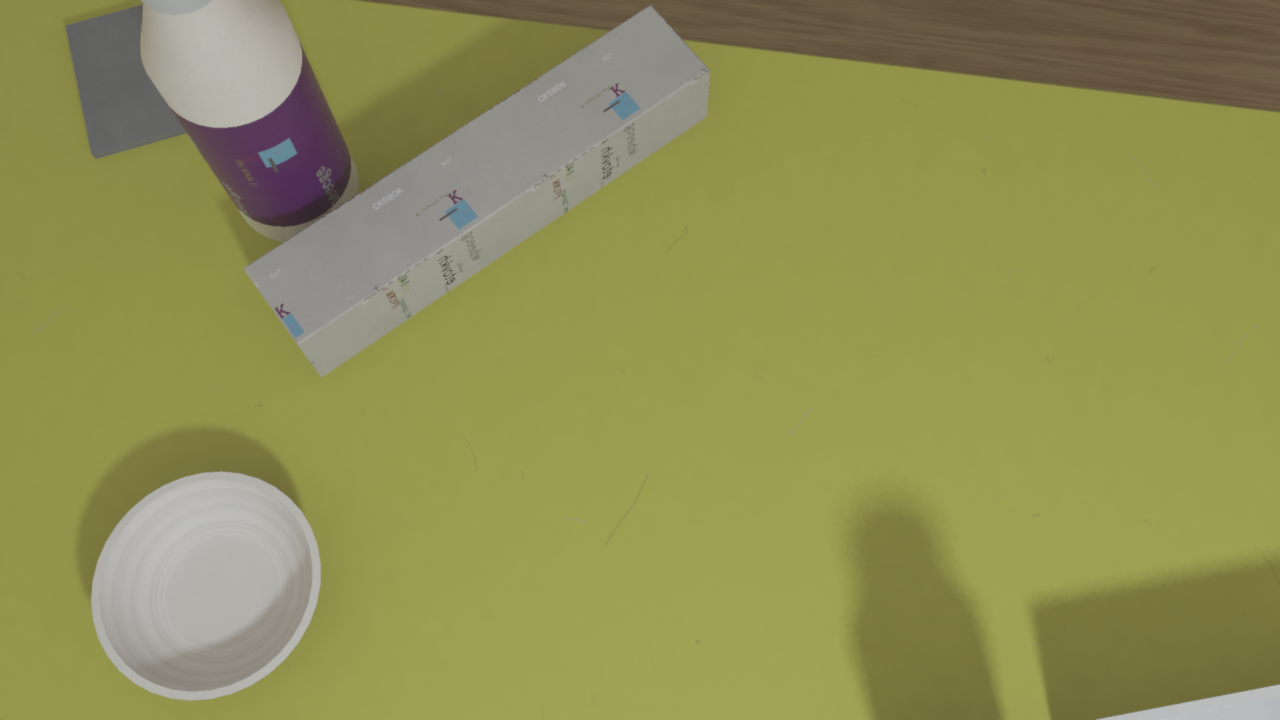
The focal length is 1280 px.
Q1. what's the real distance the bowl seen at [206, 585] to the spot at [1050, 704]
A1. 12.6 inches or so.

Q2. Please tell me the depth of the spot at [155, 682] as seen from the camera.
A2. Looks like 18.0 inches.

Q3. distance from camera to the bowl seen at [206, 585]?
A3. Roughly 19.2 inches from the viewpoint.

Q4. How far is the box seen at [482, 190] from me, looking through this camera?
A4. I'd estimate 19.9 inches.

